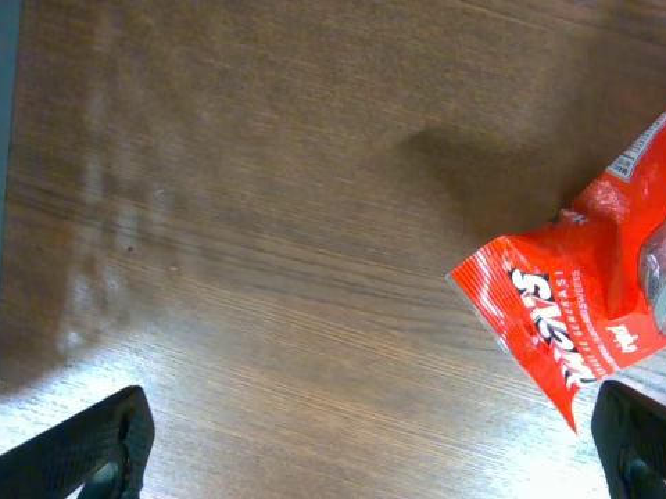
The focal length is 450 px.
the red snack packet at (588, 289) horizontal offset from tool tip (inches) = right 3.5
jaw tips to the red snack packet forward along the tool axis (inches) = 3.5
